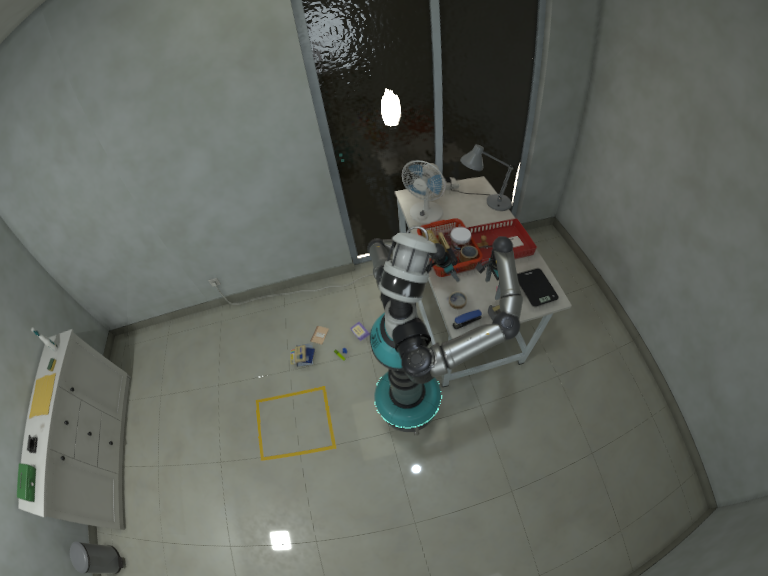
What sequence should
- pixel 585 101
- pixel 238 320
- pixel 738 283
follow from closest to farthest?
pixel 738 283 < pixel 585 101 < pixel 238 320

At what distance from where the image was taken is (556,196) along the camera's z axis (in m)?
2.603

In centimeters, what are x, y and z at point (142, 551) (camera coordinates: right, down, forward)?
(-176.5, 192.5, 135.6)

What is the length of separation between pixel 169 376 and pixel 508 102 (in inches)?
132.51

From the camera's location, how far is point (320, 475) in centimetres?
177.0

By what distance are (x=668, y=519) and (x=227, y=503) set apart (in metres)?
2.966

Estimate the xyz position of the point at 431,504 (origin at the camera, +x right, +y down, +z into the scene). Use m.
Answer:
(0.277, 1.261, 1.606)

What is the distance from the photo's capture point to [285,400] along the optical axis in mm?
2101

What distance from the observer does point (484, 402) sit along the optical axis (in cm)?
196.0

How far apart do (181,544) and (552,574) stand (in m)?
2.380

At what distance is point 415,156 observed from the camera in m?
2.127

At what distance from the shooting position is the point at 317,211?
7.228 ft

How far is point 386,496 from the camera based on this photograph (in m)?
1.663

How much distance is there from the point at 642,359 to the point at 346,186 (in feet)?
8.516

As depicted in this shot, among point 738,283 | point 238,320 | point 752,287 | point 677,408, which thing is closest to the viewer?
point 752,287

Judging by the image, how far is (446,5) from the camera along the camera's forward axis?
1.334m

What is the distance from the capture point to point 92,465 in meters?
1.443

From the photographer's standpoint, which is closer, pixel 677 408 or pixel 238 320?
pixel 677 408

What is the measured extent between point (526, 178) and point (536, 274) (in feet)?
3.957

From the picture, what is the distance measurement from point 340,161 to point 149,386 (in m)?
2.412

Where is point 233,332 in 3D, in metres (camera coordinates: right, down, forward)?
(-1.240, 0.367, 2.487)

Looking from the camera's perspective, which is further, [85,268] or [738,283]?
[85,268]

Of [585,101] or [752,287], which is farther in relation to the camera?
[585,101]
